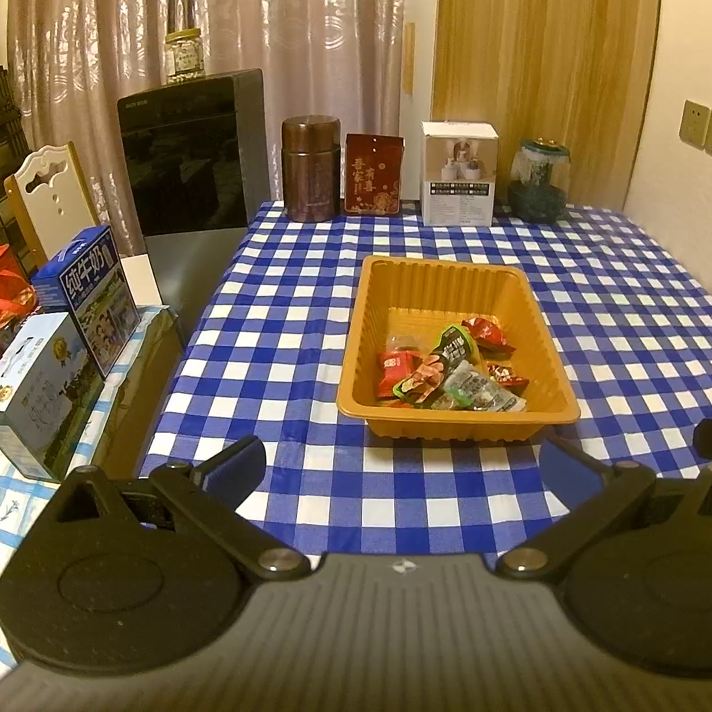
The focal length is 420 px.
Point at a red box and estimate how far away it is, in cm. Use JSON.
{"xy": [373, 175], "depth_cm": 73.6}
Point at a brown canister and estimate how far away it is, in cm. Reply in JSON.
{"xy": [311, 168], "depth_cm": 70.2}
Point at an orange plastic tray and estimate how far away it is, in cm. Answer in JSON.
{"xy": [392, 297], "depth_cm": 55.3}
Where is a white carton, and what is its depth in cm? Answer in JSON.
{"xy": [458, 174], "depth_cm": 70.7}
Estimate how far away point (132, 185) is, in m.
0.831
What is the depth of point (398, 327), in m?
0.530
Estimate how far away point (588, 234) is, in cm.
78.5
